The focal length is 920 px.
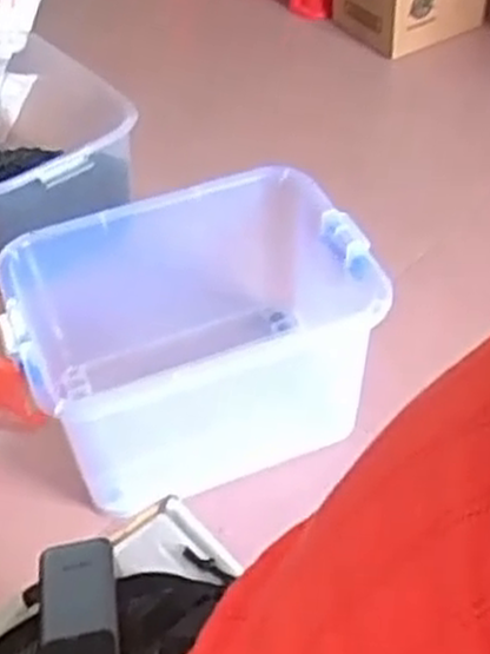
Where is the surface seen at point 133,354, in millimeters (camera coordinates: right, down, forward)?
(-175, 41, 1456)

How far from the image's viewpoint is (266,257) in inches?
56.47

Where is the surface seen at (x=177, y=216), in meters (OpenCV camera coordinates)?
(-0.099, -0.162, 1.336)

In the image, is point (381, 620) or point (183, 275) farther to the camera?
point (183, 275)

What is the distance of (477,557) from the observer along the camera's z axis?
0.174 meters

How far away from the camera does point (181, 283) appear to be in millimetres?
1420

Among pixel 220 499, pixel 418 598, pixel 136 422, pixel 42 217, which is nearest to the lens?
pixel 418 598

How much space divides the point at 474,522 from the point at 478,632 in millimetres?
19

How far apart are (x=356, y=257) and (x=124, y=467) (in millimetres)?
414

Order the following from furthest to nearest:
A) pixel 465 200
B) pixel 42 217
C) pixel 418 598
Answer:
pixel 465 200 > pixel 42 217 > pixel 418 598

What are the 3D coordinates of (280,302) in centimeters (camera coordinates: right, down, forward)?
(5.7, -4.1, 148.5)

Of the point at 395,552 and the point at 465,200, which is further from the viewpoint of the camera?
the point at 465,200

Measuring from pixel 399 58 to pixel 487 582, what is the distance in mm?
2061

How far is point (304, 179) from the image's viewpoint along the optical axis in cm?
131.8

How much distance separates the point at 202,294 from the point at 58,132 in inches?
24.50

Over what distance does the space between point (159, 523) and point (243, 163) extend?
1.624 metres

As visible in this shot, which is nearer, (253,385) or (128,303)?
(253,385)

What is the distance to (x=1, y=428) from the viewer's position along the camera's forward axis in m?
1.393

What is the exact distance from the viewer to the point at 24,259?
1273 millimetres

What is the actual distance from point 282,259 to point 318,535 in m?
1.242

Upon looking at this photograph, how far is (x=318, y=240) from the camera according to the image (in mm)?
1366

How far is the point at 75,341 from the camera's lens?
1.417 m

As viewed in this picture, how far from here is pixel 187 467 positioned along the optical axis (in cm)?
123.4
